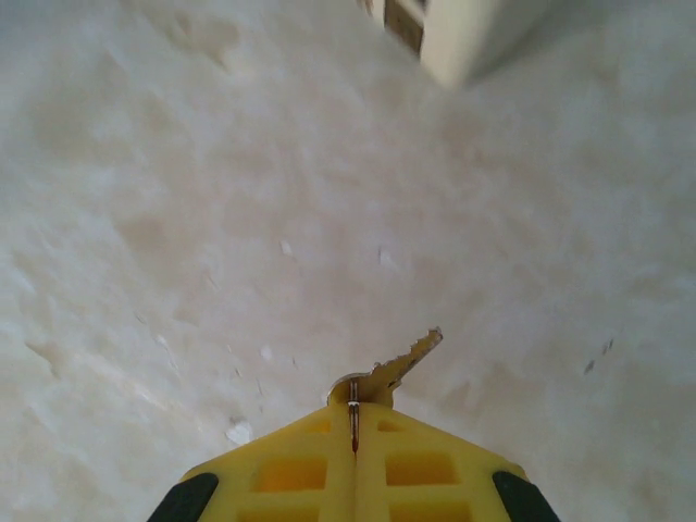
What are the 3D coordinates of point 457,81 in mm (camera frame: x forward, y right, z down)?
(225, 58, -98)

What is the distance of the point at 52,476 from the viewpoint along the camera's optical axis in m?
0.216

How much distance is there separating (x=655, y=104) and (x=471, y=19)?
12.4 centimetres

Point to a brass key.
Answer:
(398, 369)

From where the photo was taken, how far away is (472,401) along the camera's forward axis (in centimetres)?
21.2

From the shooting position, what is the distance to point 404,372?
0.209 m

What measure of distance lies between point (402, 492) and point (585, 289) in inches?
7.59

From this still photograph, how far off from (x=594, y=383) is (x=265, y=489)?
19.7 cm

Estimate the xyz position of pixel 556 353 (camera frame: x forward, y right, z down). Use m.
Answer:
(0.213, 0.104, 0.044)

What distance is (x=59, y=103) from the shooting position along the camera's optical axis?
9.34 inches

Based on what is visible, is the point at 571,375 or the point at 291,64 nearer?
the point at 571,375

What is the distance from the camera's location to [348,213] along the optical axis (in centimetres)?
22.4

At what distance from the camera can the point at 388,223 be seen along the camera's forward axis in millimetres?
223

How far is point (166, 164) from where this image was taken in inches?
9.10

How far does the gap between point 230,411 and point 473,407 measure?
0.122 m

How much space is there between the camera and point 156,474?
0.215 meters
